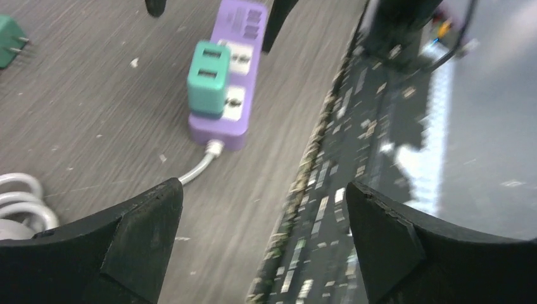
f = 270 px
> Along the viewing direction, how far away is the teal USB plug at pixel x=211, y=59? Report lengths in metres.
0.195
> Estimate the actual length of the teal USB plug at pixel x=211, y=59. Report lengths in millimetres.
55
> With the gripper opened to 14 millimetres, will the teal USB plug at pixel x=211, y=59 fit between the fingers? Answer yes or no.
no
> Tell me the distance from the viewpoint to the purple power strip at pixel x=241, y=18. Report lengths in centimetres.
27.8
